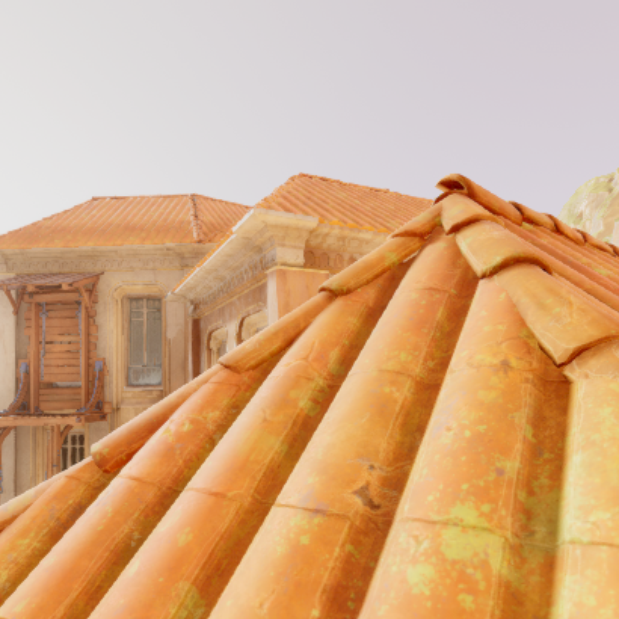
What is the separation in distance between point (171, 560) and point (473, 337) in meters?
0.80

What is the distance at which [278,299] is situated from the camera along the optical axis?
6716 mm

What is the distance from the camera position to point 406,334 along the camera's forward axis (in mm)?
1232

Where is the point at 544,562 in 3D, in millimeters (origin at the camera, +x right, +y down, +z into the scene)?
(340, 367, 650)

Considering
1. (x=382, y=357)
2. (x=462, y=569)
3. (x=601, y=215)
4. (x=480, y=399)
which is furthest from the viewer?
(x=601, y=215)

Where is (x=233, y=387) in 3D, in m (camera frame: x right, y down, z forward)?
(-0.22, 0.23, 1.37)

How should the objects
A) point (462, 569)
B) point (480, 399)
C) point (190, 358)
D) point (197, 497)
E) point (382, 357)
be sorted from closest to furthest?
point (462, 569) < point (480, 399) < point (197, 497) < point (382, 357) < point (190, 358)

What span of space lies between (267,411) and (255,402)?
7 centimetres

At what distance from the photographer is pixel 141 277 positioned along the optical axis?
1398 centimetres

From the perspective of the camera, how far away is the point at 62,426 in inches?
537

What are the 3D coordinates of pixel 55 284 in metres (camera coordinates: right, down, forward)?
(-6.27, -0.54, 12.31)

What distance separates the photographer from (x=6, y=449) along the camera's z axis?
13356 millimetres

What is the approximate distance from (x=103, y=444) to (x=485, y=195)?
1645 millimetres

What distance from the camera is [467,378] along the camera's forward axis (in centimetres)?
99

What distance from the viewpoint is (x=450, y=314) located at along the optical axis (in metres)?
1.32

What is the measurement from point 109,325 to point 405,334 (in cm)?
1390

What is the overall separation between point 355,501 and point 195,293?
1016 cm

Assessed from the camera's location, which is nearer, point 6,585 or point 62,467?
point 6,585

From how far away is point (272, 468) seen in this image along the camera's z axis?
3.41 feet

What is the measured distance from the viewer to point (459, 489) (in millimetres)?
753

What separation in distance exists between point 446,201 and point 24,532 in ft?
5.53

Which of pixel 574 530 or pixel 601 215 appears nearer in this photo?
pixel 574 530

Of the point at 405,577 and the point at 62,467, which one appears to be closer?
the point at 405,577
